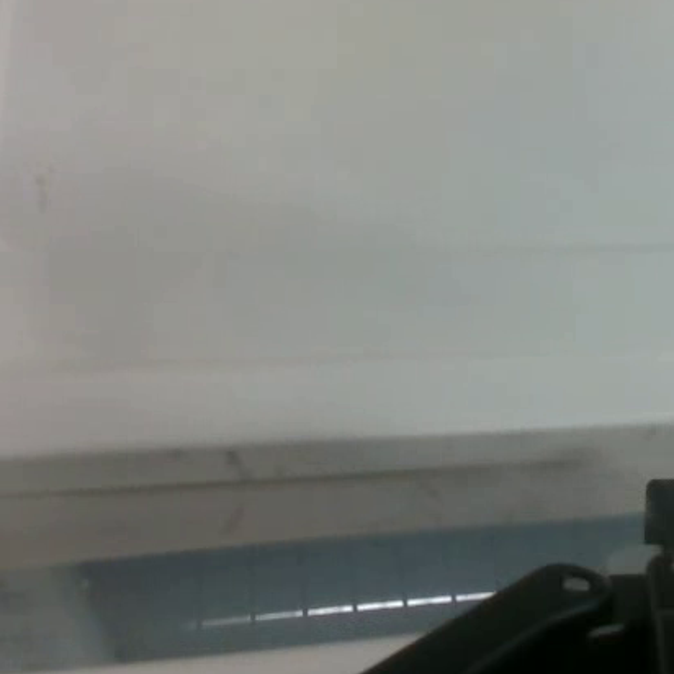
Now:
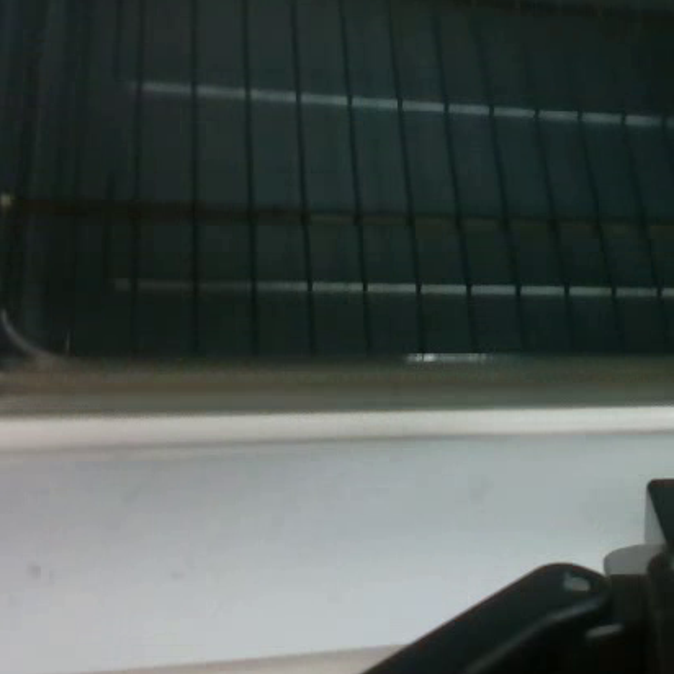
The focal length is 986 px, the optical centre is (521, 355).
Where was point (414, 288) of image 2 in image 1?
[451, 596]
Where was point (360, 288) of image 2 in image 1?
[401, 601]
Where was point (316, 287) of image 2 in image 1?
[361, 604]
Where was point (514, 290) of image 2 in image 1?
hidden
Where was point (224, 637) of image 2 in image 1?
out of view
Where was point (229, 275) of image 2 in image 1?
[282, 601]
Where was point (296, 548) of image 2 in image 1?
out of view
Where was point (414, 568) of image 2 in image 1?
out of view
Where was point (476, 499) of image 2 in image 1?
out of view
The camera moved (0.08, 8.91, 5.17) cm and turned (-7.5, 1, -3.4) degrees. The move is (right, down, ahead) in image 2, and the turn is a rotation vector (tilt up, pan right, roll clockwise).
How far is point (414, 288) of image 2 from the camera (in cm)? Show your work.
Match in image 1: (451, 596)
Lens distortion: small
Corrected for the turn = (451, 596) rotated by (7.5, -1, 3.4) degrees = (425, 458)
Shift in y = 458 - 288 = 170 px
Pixels from centre = 458 - 355 = 103 px
Depth = (focal length · move down - pixels from centre · move ahead) / shift = (986 · 8.91 - 103 · 5.17) / 170 = (8785.26 - 532.51) / 170 = 8252.75 / 170 = 48.5 cm
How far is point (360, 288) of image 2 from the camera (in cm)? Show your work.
Match in image 1: (401, 601)
Lens distortion: small
Corrected for the turn = (401, 601) rotated by (7.5, -1, 3.4) degrees = (376, 460)
Shift in y = 460 - 288 = 172 px
Pixels from centre = 460 - 355 = 105 px
Depth = (focal length · move down - pixels from centre · move ahead) / shift = (986 · 8.91 - 105 · 5.17) / 172 = (8785.26 - 542.85) / 172 = 8242.41 / 172 = 47.9 cm
